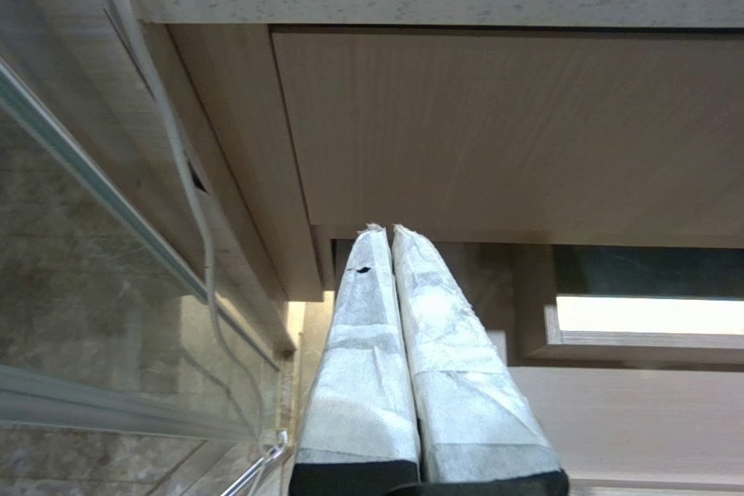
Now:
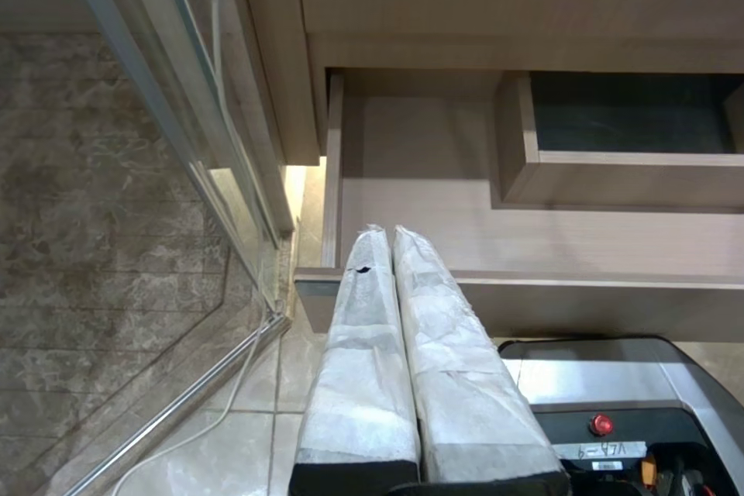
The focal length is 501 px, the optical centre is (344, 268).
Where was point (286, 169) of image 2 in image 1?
[286, 304]
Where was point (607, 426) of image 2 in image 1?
out of view
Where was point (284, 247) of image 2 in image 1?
[286, 368]
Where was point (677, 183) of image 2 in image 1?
[711, 355]
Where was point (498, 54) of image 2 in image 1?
[524, 239]
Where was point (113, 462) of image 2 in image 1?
out of view
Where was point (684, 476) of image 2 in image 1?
out of view
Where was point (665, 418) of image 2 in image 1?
out of view
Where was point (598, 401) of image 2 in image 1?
out of view
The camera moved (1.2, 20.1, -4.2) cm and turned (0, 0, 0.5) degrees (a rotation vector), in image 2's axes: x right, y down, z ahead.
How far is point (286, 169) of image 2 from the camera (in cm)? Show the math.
Match in image 1: (286, 304)
Lens distortion: small
Without the rotation = (286, 304) rotated by (0, 0, -0.5) degrees = (286, 305)
Shift in y = 305 - 169 = 136 px
Pixels from centre = 305 - 268 = 37 px
Depth = (focal length * move down - pixels from centre * move ahead) / shift = (501 * 20.1 - 37 * (-4.2)) / 136 = (10070.1 - (-155.4)) / 136 = 10225.5 / 136 = 75.2 cm
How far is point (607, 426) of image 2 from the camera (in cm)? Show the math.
Match in image 1: out of view, so can't triangulate
Depth by eye: about 60.5 cm
